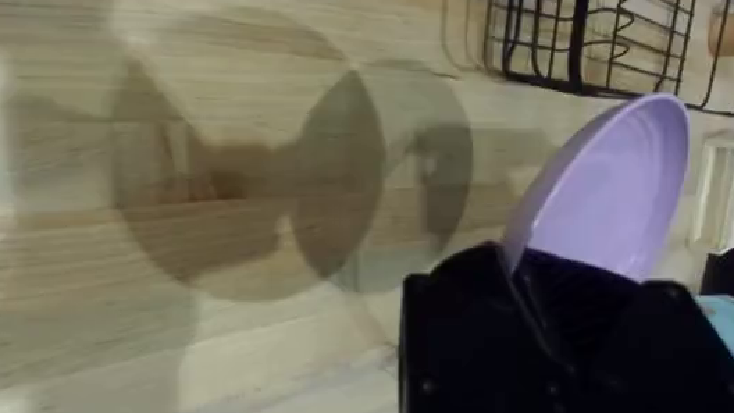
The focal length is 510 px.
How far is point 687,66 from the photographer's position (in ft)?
2.264

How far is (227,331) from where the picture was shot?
13.36 inches

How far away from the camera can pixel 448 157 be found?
0.435m

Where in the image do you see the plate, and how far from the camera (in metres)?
[604, 196], 0.227 metres

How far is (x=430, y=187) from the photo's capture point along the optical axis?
429 mm

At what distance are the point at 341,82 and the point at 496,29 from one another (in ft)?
0.561

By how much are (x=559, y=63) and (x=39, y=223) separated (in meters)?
0.460

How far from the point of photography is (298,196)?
0.352 m

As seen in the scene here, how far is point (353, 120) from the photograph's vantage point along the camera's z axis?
367 millimetres

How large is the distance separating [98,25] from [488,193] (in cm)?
34.1

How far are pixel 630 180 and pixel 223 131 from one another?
0.227m

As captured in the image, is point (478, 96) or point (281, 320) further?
point (478, 96)

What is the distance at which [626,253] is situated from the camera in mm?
256

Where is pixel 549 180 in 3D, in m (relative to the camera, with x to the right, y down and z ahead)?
(0.069, -0.010, 0.189)

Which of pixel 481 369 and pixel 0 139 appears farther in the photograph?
pixel 0 139

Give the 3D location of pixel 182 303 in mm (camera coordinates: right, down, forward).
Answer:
(-113, 60, 318)

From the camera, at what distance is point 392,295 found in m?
0.428

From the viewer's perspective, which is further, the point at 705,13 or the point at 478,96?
the point at 705,13
